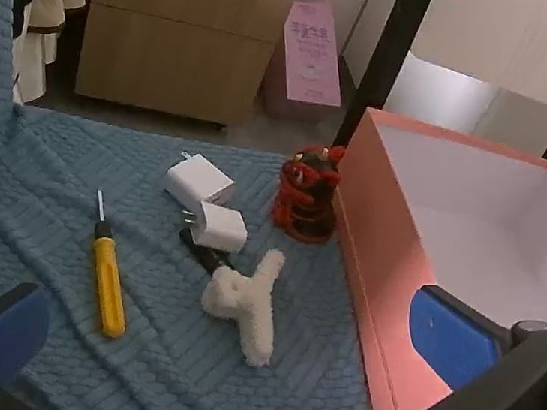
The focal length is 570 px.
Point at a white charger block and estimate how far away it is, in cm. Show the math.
Location: (196, 180)
Edges: (174, 166), (220, 203)
Span in the image = √((220 - 174)² + (203 - 166)²) = 59 px
Real span ≈ 5.9 cm
Depth = focal length · real span / span in the image = 570 · 5.9 / 59 = 57.0 cm
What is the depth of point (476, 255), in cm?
63.9
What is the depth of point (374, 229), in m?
0.52
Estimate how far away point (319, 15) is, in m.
1.50
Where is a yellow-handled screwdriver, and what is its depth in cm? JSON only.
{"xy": [104, 248], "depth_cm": 48.1}
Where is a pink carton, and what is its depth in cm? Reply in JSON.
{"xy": [484, 221], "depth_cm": 70.1}
